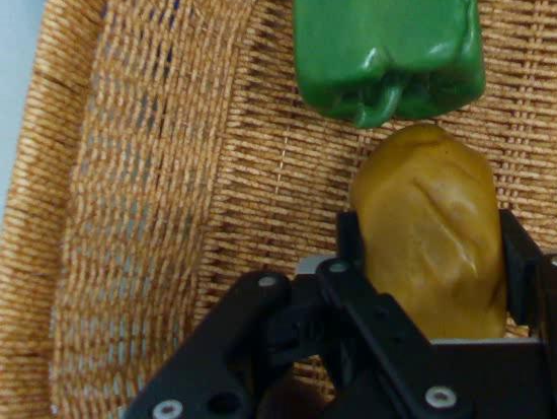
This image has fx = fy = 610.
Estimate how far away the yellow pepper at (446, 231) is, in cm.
17.1
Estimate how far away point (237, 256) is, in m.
0.255
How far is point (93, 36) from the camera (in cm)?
22.1
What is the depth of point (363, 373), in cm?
10.9
